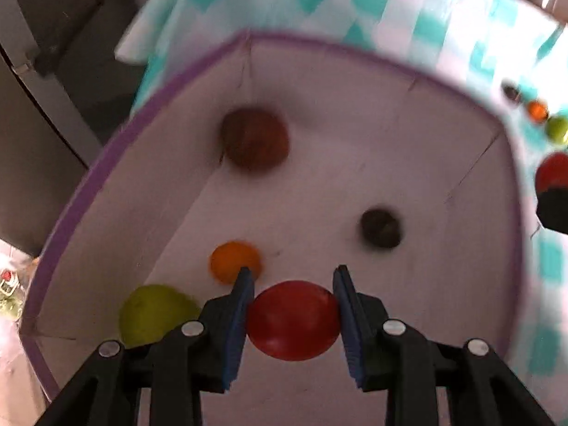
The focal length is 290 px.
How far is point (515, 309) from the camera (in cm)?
11.2
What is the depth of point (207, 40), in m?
0.223
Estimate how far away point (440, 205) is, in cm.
27.0
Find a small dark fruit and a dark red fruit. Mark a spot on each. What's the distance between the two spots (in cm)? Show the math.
Small dark fruit: at (380, 227), depth ≈ 23.2 cm
Dark red fruit: at (256, 144), depth ≈ 23.8 cm
Offset in the image plane ≈ 12.7 cm
Depth offset = 23.8 - 23.2 = 0.6 cm
Distance = sqrt(offset in the image plane^2 + depth offset^2) = sqrt(12.7^2 + 0.6^2) = 12.7 cm
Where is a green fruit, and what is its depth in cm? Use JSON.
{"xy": [155, 315], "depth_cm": 16.9}
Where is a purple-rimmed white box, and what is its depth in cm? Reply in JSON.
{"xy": [388, 66], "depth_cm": 21.1}
